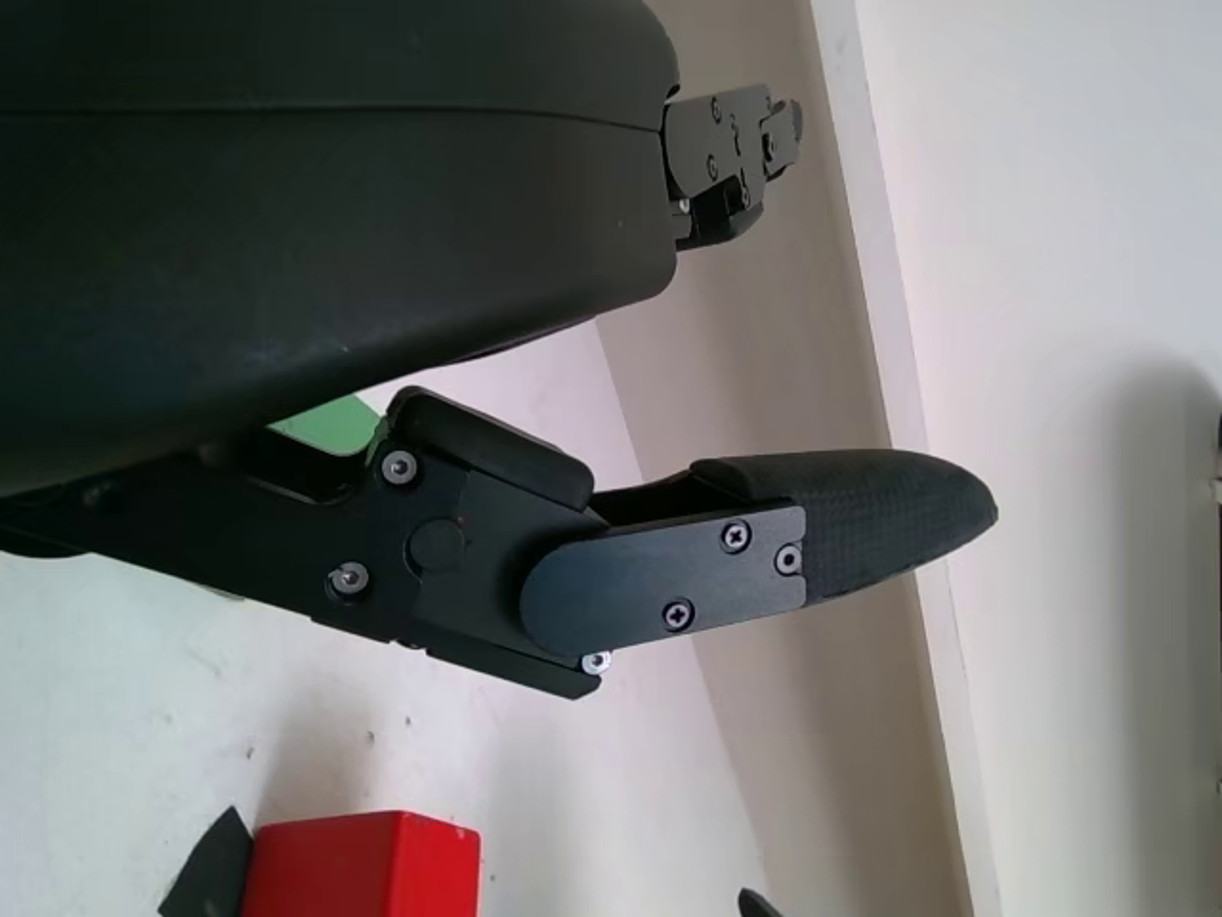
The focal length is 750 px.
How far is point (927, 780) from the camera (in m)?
0.756
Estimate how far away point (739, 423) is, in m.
0.661
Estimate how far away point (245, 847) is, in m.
0.198
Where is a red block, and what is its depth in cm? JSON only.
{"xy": [384, 864], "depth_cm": 18.5}
